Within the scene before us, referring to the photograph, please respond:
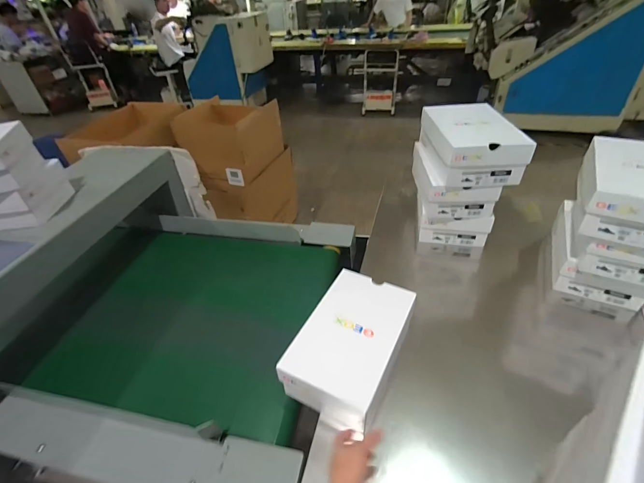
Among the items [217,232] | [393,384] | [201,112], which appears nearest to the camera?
[393,384]

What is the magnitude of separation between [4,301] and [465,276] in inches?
47.60

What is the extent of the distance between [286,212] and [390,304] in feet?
5.217

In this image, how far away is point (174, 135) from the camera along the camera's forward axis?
1732 mm

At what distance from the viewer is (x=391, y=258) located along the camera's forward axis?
126.9cm

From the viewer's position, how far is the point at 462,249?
1000 millimetres

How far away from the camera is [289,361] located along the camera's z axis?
2.037 ft

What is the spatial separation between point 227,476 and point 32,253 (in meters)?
0.652

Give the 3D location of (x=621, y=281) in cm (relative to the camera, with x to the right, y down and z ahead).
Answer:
(67.6, 9.1, 73.8)

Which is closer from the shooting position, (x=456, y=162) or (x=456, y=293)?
(x=456, y=162)

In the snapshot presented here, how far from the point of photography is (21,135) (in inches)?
29.30

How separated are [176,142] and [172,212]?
30.16 inches

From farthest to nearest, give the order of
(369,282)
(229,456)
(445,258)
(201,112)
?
(201,112)
(445,258)
(369,282)
(229,456)

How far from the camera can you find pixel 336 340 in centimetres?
65.0

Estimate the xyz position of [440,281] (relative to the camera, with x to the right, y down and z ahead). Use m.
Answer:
(0.395, 0.133, 1.088)

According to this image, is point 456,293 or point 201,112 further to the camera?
point 201,112

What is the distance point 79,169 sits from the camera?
103.2 cm

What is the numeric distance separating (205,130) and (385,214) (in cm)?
104.4

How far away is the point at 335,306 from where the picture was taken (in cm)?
70.6

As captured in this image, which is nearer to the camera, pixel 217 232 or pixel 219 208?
pixel 217 232

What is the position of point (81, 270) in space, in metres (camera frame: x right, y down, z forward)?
(-0.682, 0.083, 0.930)

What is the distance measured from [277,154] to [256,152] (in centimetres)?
22.7

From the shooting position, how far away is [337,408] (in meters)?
0.588
